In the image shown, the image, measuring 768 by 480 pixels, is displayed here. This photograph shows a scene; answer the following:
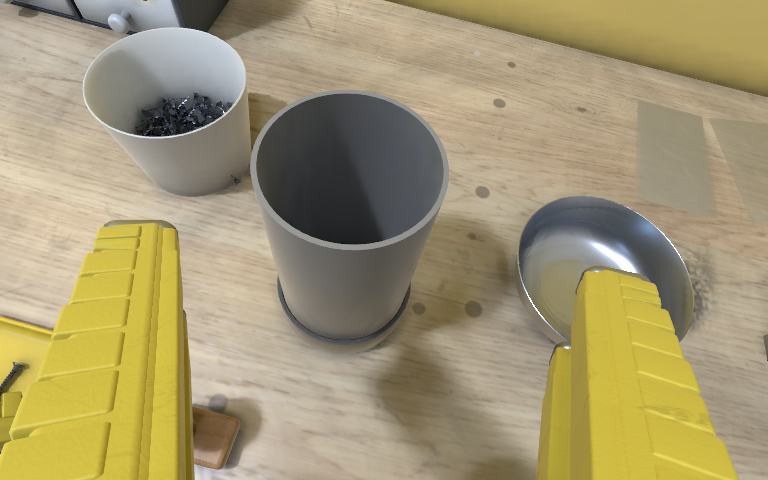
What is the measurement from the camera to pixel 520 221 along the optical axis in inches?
15.44

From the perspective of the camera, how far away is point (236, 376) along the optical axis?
12.12 inches

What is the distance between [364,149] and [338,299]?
0.088 meters

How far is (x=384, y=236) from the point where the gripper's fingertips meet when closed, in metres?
0.184

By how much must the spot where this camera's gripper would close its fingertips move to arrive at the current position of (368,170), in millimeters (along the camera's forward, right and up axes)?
(126, -8, 62)

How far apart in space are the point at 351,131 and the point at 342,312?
0.100 metres

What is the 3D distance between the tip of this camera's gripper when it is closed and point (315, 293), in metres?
0.090

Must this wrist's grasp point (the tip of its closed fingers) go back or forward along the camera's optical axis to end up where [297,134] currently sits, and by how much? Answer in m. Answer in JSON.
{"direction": "forward", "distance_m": 0.082}

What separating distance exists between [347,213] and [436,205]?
136 mm

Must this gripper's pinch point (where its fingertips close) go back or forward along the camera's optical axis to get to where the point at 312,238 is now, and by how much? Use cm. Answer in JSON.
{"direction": "forward", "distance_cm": 3.3}

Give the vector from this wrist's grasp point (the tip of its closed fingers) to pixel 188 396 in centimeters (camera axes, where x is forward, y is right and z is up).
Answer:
(-3.3, -4.8, -2.0)

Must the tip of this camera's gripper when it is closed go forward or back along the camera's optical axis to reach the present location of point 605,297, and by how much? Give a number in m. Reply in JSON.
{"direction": "back", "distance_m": 0.025}

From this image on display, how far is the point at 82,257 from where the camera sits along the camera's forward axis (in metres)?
0.336

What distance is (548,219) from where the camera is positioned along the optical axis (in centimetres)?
35.8

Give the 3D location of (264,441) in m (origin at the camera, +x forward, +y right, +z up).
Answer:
(0.291, -0.079, -0.133)

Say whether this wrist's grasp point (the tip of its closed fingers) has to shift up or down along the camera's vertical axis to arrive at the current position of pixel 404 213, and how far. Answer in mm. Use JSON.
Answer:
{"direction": "up", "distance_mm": 37}

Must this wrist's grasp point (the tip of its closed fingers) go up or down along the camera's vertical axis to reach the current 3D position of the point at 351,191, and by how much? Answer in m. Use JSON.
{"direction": "up", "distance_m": 0.052}

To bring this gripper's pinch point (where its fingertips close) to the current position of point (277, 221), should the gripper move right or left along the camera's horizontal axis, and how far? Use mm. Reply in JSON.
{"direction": "left", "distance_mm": 42}

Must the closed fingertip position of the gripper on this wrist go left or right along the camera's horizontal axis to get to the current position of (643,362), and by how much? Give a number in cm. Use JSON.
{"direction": "right", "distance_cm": 5.8}

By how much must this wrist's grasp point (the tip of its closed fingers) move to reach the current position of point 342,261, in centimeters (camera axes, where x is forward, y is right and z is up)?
(4.2, -1.6, 1.1)
